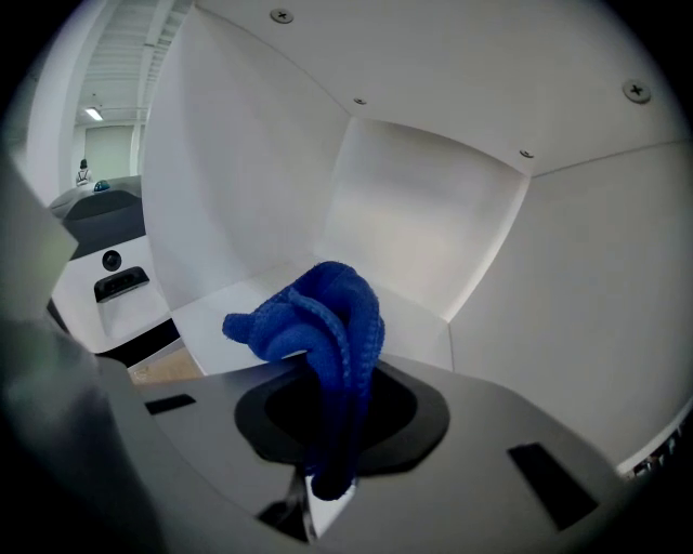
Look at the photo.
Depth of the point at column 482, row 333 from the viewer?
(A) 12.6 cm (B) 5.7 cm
A
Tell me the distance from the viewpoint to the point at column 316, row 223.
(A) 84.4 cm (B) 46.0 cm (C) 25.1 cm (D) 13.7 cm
C
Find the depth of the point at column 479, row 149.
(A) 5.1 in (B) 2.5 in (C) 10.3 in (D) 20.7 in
A
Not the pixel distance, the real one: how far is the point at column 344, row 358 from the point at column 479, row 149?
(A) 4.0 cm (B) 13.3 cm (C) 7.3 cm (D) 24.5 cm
D
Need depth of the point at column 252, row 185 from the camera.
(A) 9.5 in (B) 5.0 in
B
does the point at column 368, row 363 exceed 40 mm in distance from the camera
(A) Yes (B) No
A
